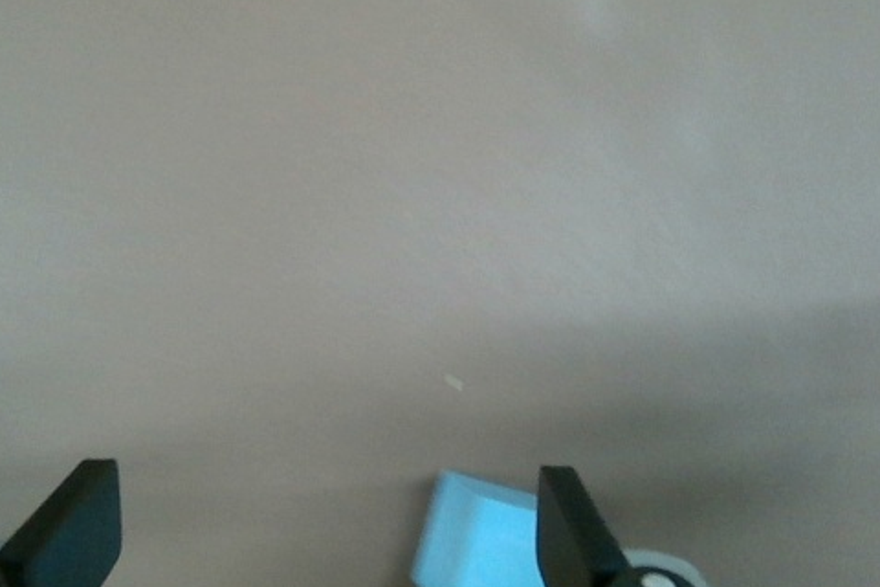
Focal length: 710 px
How far do you have to raise or lower the gripper, in its own frame, to point straight at the block at 490,558? Use cm. 10cm down.
Left or right of the claw is the block at 490,558? Right.
Find the depth of the block at 490,558. Use cm. Approx. 33cm.
